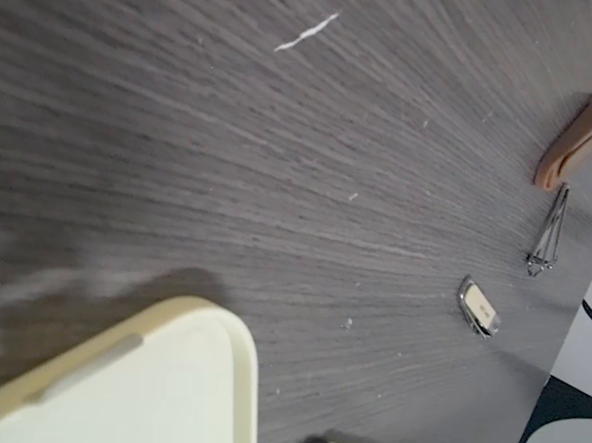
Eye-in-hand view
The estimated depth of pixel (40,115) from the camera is 77 mm.
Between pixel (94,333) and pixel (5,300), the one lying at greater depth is pixel (94,333).
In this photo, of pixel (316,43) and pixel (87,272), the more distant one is pixel (316,43).
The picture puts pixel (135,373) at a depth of 114 mm.
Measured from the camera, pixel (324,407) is 221 mm away.
